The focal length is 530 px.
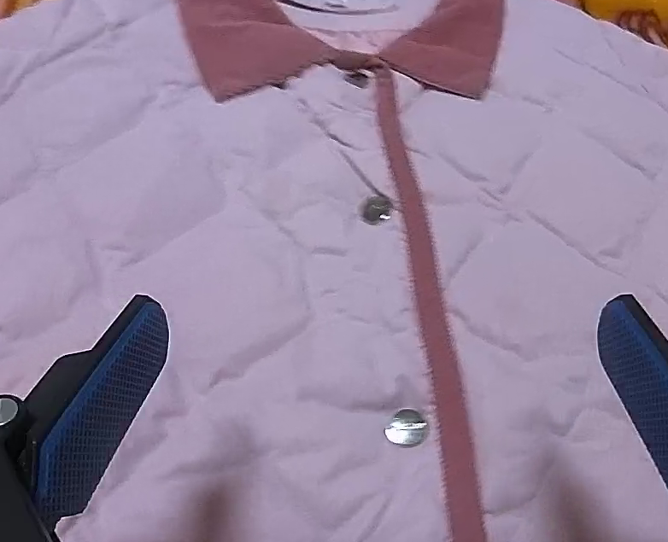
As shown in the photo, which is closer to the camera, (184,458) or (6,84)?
(184,458)

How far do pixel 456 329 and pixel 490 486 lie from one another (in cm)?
6.3

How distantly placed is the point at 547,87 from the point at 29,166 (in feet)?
0.948

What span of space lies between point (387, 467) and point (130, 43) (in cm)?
26.3

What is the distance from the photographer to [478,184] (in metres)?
0.237

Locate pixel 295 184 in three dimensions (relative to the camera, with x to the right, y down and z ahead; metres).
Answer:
(-0.017, -0.038, 0.231)

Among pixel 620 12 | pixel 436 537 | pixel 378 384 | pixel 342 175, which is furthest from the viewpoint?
pixel 620 12

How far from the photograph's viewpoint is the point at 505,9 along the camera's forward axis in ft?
1.027

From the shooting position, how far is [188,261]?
0.207 m

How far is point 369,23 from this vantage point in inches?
11.94

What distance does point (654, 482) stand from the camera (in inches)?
6.39

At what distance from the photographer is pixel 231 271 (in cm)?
20.6

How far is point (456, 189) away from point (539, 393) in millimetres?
102

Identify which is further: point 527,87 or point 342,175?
point 527,87

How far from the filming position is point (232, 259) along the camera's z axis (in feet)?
0.686

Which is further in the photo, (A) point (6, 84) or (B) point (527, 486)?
(A) point (6, 84)

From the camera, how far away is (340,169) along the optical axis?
0.778 ft

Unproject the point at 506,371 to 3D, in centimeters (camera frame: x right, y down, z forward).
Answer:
(6.4, 4.0, 18.9)

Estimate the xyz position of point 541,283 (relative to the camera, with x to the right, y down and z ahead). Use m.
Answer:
(0.087, 0.008, 0.210)

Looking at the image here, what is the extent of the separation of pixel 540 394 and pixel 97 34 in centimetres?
30.5

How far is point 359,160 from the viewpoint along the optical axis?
24.1 centimetres

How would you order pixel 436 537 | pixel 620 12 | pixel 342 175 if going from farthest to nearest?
pixel 620 12 > pixel 342 175 > pixel 436 537
